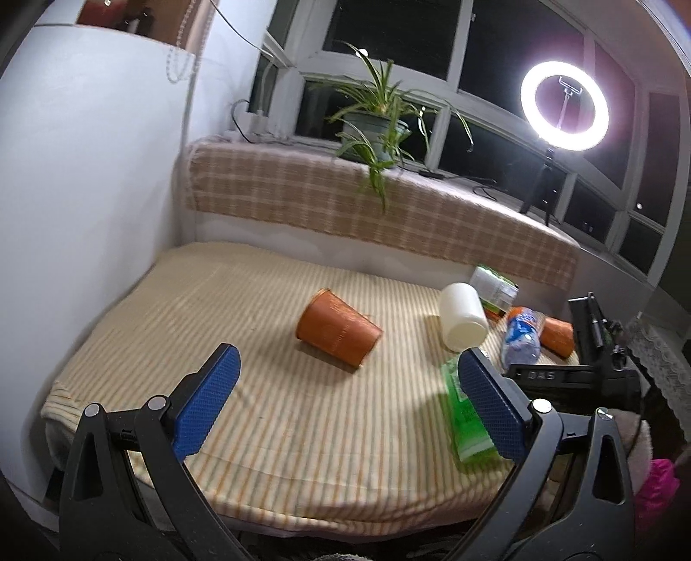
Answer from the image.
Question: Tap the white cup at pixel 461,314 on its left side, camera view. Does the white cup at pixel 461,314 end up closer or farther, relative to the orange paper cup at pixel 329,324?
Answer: farther

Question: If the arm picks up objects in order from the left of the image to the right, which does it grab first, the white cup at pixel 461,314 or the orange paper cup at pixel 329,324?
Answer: the orange paper cup

